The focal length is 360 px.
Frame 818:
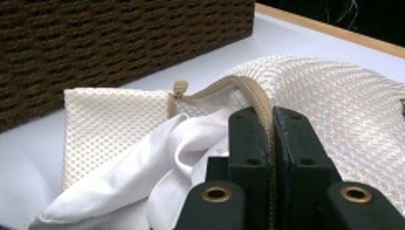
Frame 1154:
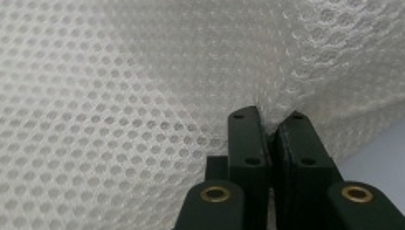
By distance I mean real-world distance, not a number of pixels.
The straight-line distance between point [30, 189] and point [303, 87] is 89 millimeters.
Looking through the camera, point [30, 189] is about 116 millimeters away.
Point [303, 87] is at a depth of 97 millimeters.
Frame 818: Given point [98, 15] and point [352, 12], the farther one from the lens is point [352, 12].
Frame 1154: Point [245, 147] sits 84 millimeters from the camera.
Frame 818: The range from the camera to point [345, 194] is 69 millimeters.
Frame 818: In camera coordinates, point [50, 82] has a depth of 329 millimeters.
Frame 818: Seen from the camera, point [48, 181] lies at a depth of 273 millimeters.
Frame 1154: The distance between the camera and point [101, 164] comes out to 122 millimeters.
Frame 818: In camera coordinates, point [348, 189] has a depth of 70 millimeters.
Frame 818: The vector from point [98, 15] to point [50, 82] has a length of 72 millimeters.
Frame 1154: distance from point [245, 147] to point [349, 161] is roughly 52 millimeters
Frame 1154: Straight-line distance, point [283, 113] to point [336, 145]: 30 millimeters.
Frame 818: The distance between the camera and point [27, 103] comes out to 323 millimeters.
